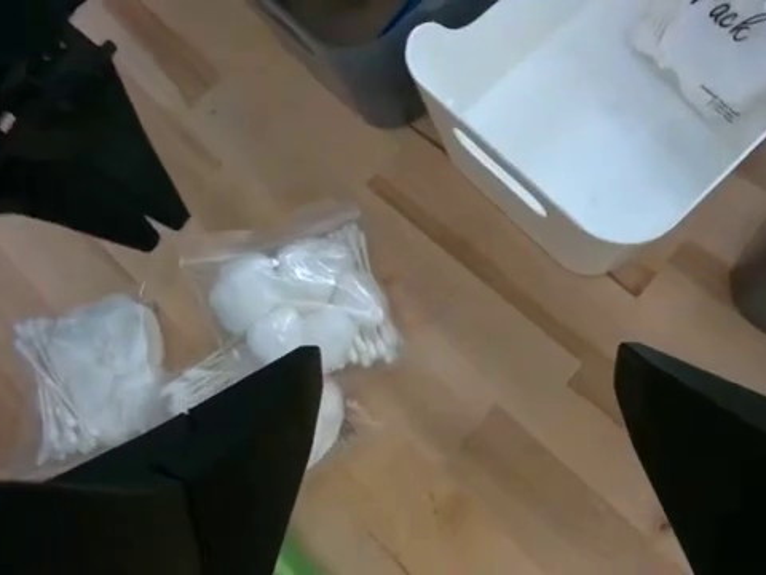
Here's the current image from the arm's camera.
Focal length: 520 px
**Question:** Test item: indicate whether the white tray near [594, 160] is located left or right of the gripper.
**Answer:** My answer: right.

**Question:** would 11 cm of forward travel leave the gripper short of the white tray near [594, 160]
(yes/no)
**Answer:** yes

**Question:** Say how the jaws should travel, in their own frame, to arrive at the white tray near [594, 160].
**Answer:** You'd move 7.8 cm right, 2.0 cm up and 19.4 cm forward.

